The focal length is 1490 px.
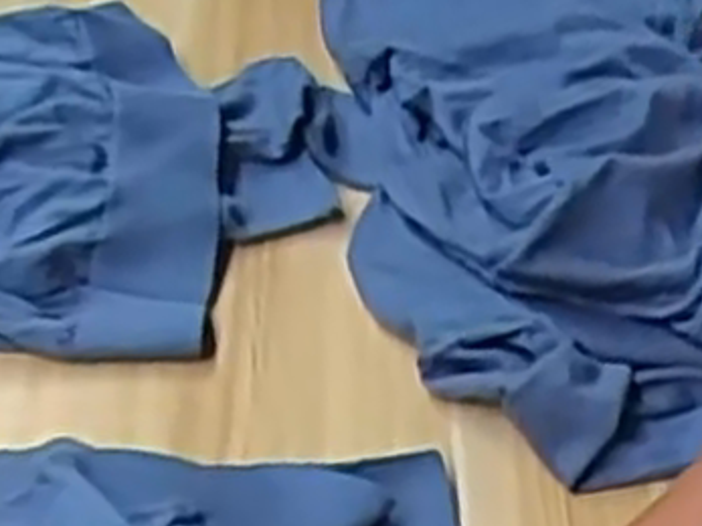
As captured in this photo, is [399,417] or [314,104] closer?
[399,417]

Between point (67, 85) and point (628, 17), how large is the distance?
336 millimetres

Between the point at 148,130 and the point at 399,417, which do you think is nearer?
the point at 399,417

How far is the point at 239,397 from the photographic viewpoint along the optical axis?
28.00 inches

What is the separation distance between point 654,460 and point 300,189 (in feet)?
0.797

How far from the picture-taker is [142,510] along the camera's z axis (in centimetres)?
60.0

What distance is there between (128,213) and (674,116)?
0.298m

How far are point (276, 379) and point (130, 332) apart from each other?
7.4cm

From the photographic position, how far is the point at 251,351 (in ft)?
2.416

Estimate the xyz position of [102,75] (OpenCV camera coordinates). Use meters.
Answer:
(-0.133, -0.100, 0.800)

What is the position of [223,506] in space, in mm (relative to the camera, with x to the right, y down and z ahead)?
(-51, 97, 614)

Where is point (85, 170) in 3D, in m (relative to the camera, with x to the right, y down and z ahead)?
(-0.133, -0.047, 0.756)

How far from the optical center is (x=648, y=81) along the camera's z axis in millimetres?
819

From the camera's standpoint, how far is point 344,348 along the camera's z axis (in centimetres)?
74.0

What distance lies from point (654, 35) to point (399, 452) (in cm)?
33.0

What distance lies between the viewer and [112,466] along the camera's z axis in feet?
2.133

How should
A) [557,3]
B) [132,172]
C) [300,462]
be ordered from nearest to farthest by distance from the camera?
1. [300,462]
2. [132,172]
3. [557,3]

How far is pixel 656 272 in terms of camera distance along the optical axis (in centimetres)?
72.4

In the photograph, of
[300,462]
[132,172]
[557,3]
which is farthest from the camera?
[557,3]

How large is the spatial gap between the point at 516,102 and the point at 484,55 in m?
0.059

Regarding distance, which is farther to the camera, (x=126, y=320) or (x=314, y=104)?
(x=314, y=104)

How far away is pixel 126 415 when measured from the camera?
69.3 cm

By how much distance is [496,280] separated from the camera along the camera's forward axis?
28.60 inches
